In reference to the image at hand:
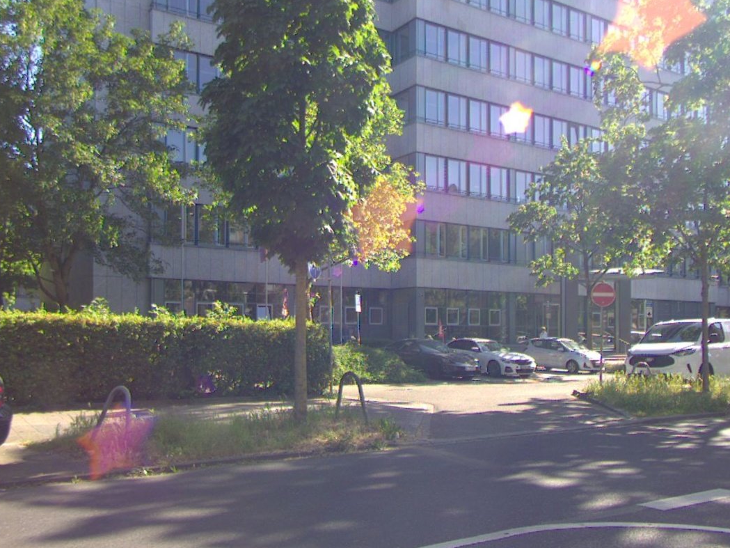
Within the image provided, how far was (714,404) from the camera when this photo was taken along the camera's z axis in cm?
1483

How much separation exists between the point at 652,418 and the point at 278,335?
717cm

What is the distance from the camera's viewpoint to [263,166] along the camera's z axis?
9.20 metres

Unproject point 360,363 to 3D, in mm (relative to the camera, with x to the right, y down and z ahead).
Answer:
(-193, 2902, 23313)

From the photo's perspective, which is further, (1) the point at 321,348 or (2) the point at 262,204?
(1) the point at 321,348

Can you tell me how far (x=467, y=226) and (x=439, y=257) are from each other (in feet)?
11.8

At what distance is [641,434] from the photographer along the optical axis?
1033 centimetres

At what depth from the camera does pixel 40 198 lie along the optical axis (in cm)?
2488

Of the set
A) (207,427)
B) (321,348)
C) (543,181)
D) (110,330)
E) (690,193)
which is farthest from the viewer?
(543,181)

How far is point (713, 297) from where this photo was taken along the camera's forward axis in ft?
214

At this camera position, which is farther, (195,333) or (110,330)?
(195,333)

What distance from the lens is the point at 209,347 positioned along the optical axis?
1339 centimetres

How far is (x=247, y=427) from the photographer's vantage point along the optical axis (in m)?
9.28

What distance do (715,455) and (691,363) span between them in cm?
1156

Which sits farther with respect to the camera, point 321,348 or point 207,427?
point 321,348

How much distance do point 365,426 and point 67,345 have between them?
575 centimetres

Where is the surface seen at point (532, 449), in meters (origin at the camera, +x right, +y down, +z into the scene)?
(2.07, 2.13, 8.82)

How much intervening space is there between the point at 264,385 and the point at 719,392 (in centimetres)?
990

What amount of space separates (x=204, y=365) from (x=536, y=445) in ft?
23.2

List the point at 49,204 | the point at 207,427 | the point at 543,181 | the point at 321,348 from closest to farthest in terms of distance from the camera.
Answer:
the point at 207,427 < the point at 321,348 < the point at 49,204 < the point at 543,181

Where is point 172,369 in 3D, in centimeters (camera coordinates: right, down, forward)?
(-402, 190, 1388)

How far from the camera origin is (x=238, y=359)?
13.8 m

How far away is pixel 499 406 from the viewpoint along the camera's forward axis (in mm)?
13773
